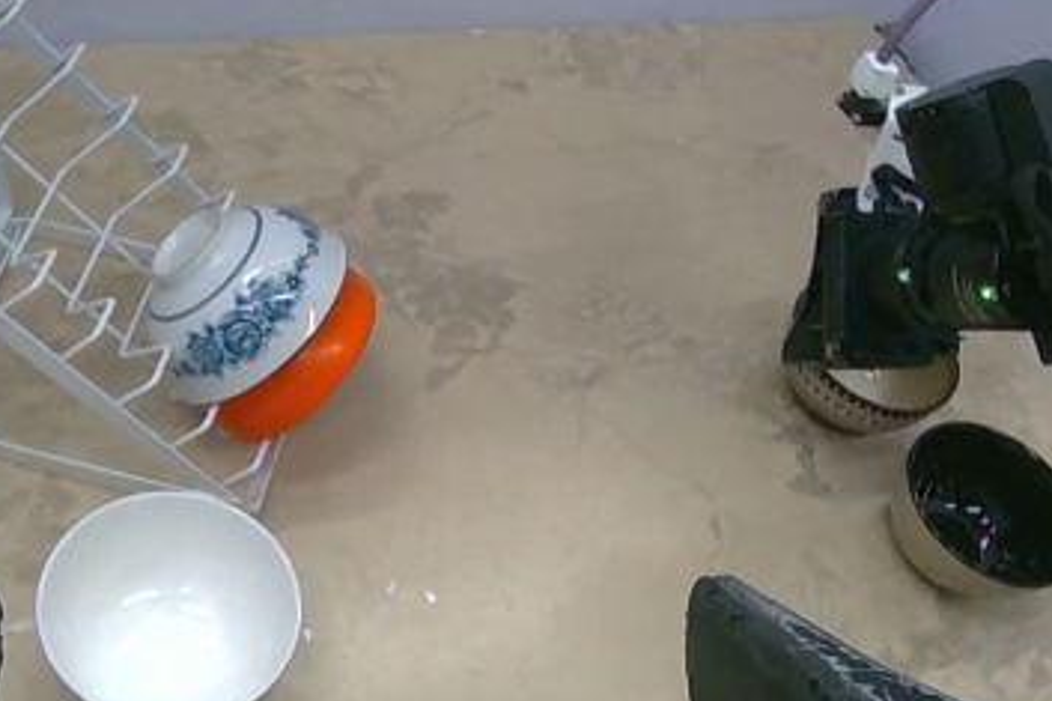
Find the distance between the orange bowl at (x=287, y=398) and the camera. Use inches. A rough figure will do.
23
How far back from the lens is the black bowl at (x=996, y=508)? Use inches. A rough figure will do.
28
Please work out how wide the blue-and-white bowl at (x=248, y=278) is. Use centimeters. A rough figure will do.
10
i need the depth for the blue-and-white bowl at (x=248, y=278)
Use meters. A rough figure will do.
0.56
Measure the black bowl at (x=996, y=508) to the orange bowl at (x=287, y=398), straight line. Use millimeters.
448
